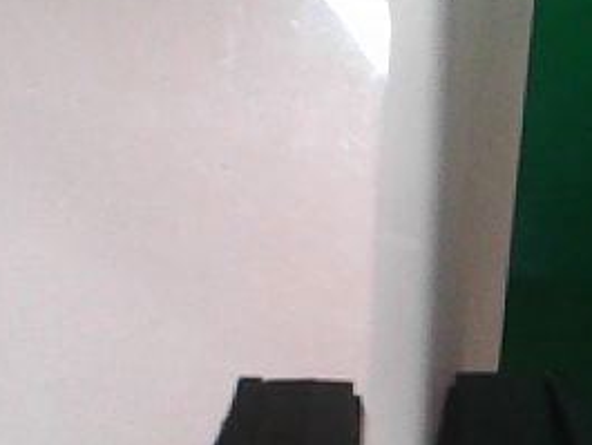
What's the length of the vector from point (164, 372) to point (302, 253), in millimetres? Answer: 36 millimetres
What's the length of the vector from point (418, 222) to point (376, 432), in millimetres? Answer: 20 millimetres
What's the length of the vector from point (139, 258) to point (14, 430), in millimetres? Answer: 41 millimetres
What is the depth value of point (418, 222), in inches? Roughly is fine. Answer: 4 inches
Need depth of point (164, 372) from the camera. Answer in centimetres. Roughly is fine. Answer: 22 centimetres
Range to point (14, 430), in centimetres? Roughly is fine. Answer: 23 centimetres
